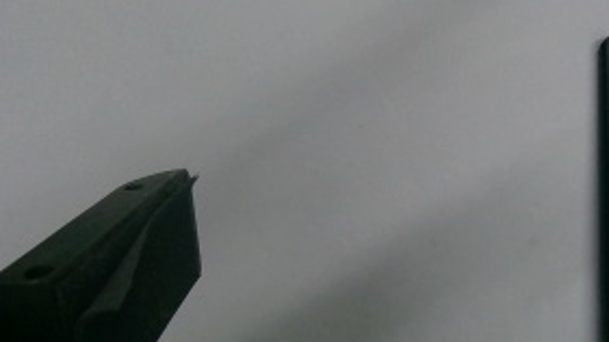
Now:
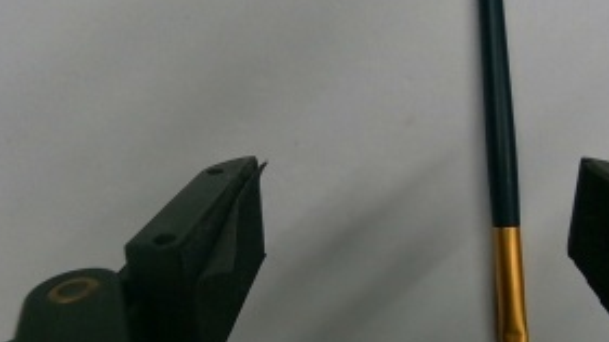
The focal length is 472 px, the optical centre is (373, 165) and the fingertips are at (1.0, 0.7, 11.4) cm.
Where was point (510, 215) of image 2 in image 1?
out of view
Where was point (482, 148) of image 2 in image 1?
[596, 275]
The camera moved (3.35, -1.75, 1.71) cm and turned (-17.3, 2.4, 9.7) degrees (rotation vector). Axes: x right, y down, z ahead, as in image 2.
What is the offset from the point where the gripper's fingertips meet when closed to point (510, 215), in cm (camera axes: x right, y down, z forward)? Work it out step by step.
In image 1: out of view, so can't triangulate
Depth ≈ 13.3 cm
Right of the camera = (x − centre x) × depth / focal length = (510 − 373) × 13.3 / 472 = 3.9 cm
Down from the camera = (y − centre y) × depth / focal length = (215 − 165) × 13.3 / 472 = 1.4 cm
Offset = (right, down, depth) − fingertips = (3.9, 1.4, 13.3) − (1.0, 0.7, 11.4) = (2.9, 0.7, 1.9) cm
Would the fingertips close on that exact spot? no
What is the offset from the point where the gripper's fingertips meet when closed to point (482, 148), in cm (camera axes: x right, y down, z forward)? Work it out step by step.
In image 1: (596, 275)
Lens distortion: small
Corrected for the turn = (596, 275) rotated by (17.3, -2.4, -9.7) degrees = (573, 94)
Shift in x = 573 − 482 = 91 px
Pixels from centre = 573 − 373 = 200 px
Depth = (focal length × move right − pixels from centre × move ahead) / shift = (472 × 3.35 − 200 × 1.71) / 91 = (1581.2 − 342) / 91 = 1239.2 / 91 = 13.6 cm
Right of the camera = (x − centre x) × depth / focal length = (482 − 373) × 13.6 / 472 = 3.1 cm
Down from the camera = (y − centre y) × depth / focal length = (148 − 165) × 13.6 / 472 = -0.5 cm
Offset = (right, down, depth) − fingertips = (3.1, -0.5, 13.6) − (1.0, 0.7, 11.4) = (2.1, -1.2, 2.2) cm
Would the fingertips close on that exact spot? no
